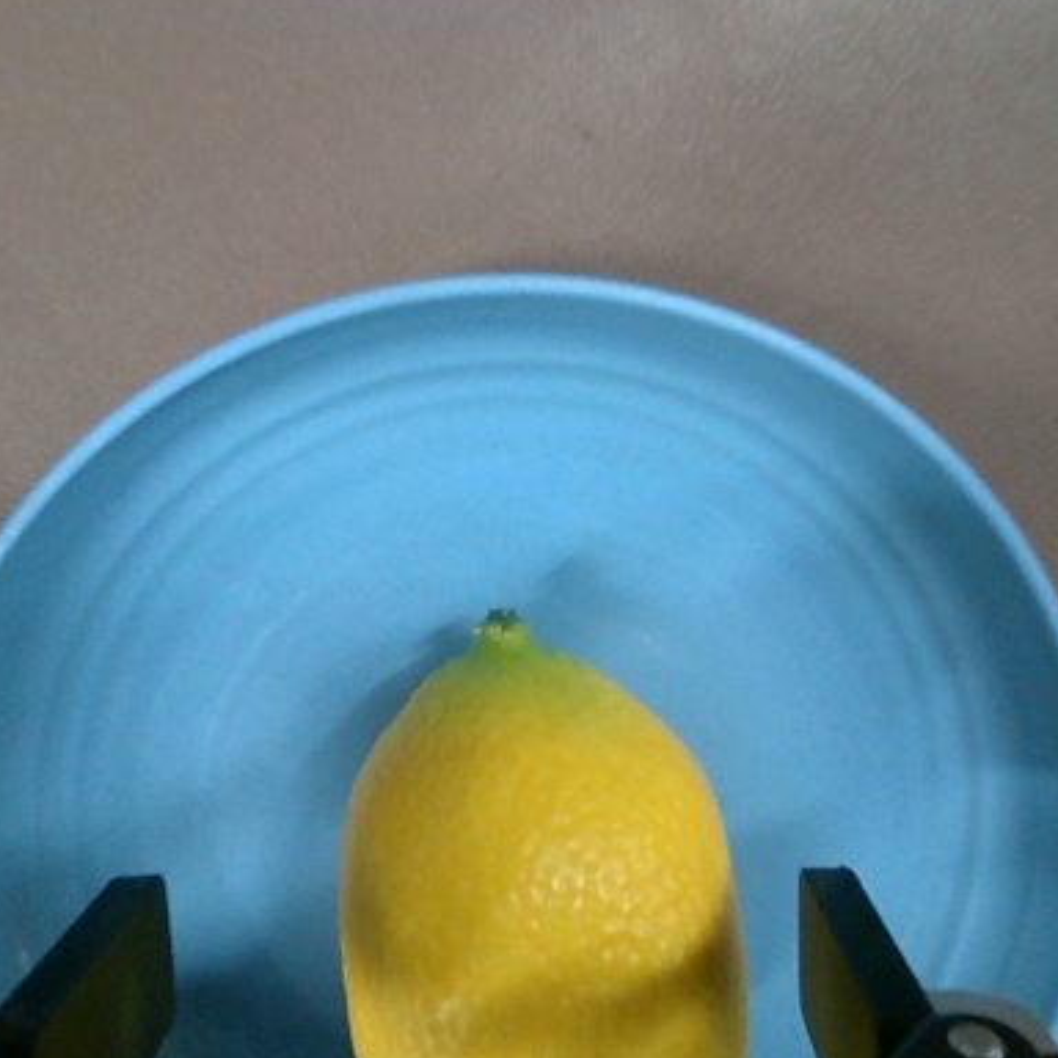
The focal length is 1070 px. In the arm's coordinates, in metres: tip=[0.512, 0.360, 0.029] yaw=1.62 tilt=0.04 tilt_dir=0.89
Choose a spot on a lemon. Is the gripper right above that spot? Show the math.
Lemon: pixel (544, 891)
Going straight down, the gripper lands at: (487, 885)
Error right in the picture ≈ 0.009 m
Error up in the picture ≈ 0.014 m
Picture right, in the arm's axes = (cos(yaw), sin(yaw)) = (cos(1.62), sin(1.62)) = (-0.049, 0.999)
Picture up, in the arm's axes = (-sin(yaw), cos(yaw)) = (-0.999, -0.049)
Move = error right · picture right + error up · picture up = 0.009 · (-0.049, 0.999) + 0.014 · (-0.999, -0.049) = (-0.014, 0.008) m
New position = tip + move = (0.512, 0.360) + (-0.014, 0.008) = (0.498, 0.368) m
Length of the move = √((-0.014)² + 0.008²) = 0.016 m
Lined up (within 0.02 m)? 0.016 < 0.02, so yes
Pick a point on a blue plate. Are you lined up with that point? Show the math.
Blue plate: pixel (169, 549)
Going straight down, the gripper lands at: (487, 885)
Error right in the picture ≈ -0.049 m
Error up in the picture ≈ 0.051 m
Picture right, in the arm's axes = (cos(yaw), sin(yaw)) = (cos(1.62), sin(1.62)) = (-0.049, 0.999)
Picture up, in the arm's axes = (-sin(yaw), cos(yaw)) = (-0.999, -0.049)
Move = error right · picture right + error up · picture up = -0.049 · (-0.049, 0.999) + 0.051 · (-0.999, -0.049) = (-0.049, -0.051) m
New position = tip + move = (0.512, 0.360) + (-0.049, -0.051) = (0.463, 0.309) m
Length of the move = √((-0.049)² + (-0.051)²) = 0.071 m
Lined up (within 0.02 m)? 0.071 ≥ 0.02, so no
